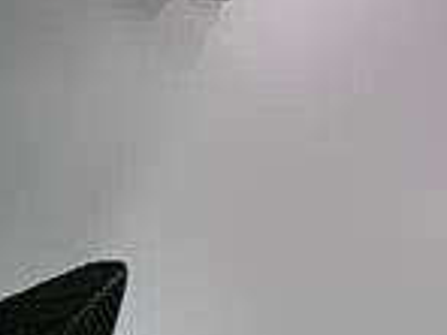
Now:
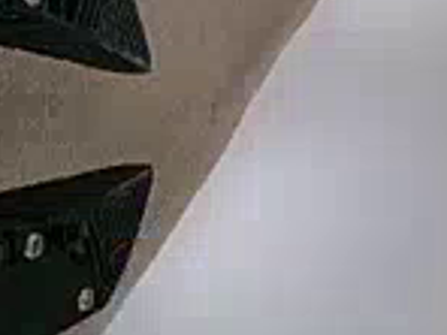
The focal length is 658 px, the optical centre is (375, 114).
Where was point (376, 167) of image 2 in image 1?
out of view
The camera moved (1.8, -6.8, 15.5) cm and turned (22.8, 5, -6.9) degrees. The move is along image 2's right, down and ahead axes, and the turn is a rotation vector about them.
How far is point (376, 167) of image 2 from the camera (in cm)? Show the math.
Same point in image 1: out of view, so can't triangulate
Estimated depth ≈ 47.1 cm
